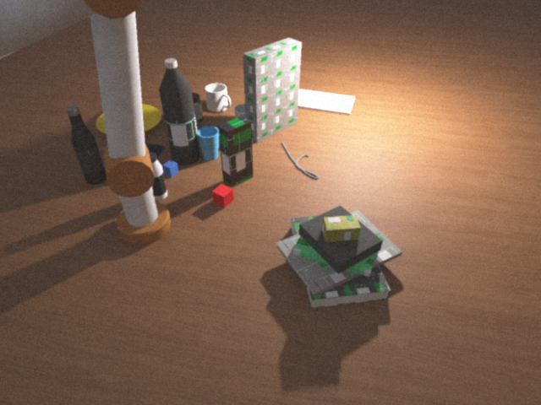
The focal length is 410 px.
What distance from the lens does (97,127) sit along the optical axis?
1.39 metres

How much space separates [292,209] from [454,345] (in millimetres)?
500

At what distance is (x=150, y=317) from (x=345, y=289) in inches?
16.20

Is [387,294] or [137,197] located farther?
[137,197]

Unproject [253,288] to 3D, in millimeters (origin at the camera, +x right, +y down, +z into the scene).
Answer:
(-38, 192, 911)

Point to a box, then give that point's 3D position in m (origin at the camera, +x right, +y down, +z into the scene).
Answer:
(236,151), at (-0.093, -0.138, 1.112)

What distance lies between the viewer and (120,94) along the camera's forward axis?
78.9 centimetres

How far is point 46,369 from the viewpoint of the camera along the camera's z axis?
0.77 m

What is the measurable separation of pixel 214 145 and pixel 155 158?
0.755ft

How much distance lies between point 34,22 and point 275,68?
71.7 centimetres

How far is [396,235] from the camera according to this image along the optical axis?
103.6 cm

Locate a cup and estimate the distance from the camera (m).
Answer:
[209,142], 1.228 m

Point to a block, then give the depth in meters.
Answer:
(222,196), 1.090 meters

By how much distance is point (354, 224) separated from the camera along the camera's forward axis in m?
0.89

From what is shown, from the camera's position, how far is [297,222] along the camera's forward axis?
102.8 cm

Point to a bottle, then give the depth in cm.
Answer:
(158, 179), 109.4 cm

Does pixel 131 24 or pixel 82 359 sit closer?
pixel 131 24

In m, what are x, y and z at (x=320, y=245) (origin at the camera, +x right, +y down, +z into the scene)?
(0.109, 0.093, 0.894)

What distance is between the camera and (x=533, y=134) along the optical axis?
1.40 m

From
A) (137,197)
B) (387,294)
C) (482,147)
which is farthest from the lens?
(482,147)

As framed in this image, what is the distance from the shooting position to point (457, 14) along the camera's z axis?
239.8 cm
